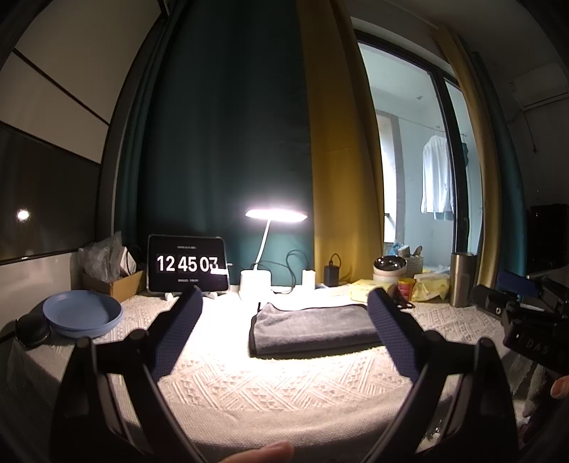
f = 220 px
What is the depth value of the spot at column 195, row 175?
~66.6 centimetres
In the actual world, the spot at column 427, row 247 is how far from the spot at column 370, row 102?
~236.8 centimetres
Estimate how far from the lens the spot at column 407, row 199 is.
~234.7 centimetres
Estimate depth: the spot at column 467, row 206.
~95.1 centimetres
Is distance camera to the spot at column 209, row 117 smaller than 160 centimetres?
yep
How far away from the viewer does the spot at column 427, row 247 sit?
~234.2 centimetres
